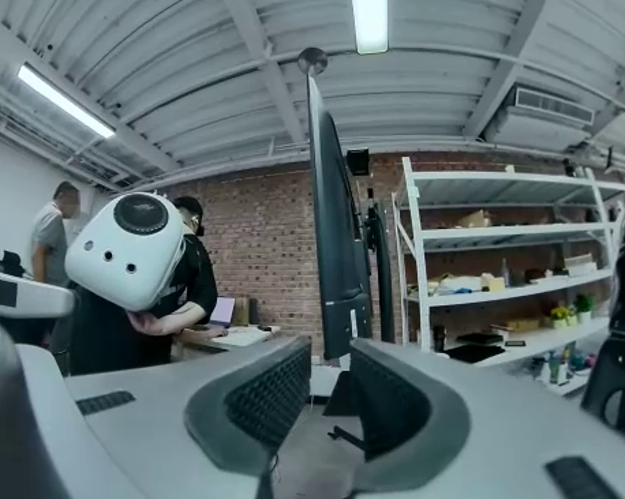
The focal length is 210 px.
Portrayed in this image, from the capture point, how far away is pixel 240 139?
2336 mm

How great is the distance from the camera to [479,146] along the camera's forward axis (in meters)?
1.655

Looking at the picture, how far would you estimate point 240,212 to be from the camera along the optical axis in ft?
7.453

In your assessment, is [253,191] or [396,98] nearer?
[396,98]

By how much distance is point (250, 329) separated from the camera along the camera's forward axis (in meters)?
1.652

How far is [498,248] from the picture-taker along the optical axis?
153.1 centimetres

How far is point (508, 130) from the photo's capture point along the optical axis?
1357 millimetres

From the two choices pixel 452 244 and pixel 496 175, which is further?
pixel 452 244

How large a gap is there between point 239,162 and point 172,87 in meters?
1.075

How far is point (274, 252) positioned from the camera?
208.4cm

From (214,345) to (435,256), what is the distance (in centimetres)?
192.0

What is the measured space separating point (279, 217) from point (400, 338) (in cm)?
166.9

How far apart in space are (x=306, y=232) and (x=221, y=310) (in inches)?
42.45

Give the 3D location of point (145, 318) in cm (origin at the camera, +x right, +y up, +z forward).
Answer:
(-57.1, -23.7, 58.8)

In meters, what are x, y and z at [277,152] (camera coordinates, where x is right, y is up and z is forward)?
(-0.406, 1.101, 2.184)

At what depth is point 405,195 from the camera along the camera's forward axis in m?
1.554

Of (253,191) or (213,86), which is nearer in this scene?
(213,86)

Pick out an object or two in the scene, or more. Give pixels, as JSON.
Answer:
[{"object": "screen", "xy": [337, 236]}]
